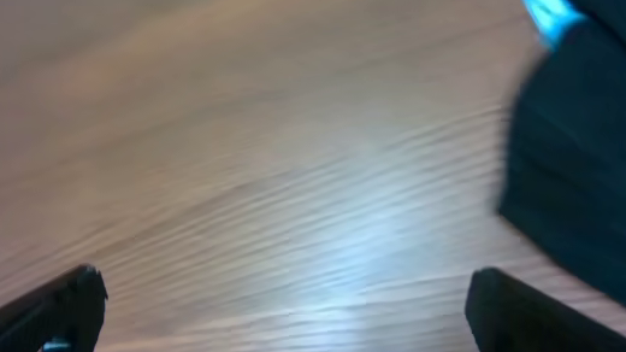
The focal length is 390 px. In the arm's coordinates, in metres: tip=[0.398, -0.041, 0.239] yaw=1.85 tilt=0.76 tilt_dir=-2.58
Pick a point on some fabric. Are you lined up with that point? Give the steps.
Fabric: pixel (586, 200)
Where the gripper would land if lowered straight down: (361, 272)
Gap right in the image: about 0.170 m
Gap up in the image: about 0.053 m
Image right, in the arm's axes = (cos(yaw), sin(yaw)) = (cos(1.85), sin(1.85)) = (-0.276, 0.961)
Image up, in the arm's axes = (-sin(yaw), cos(yaw)) = (-0.961, -0.276)
Move = gap right * image right + gap up * image up = 0.170 * (-0.276, 0.961) + 0.053 * (-0.961, -0.276) = (-0.098, 0.149) m
Target = tip + move = (0.398, -0.041) + (-0.098, 0.149) = (0.300, 0.108) m
Length of the move = sqrt((-0.098)^2 + 0.149^2) = 0.178 m
Lined up (within 0.02 m)? 0.178 >= 0.02, so no
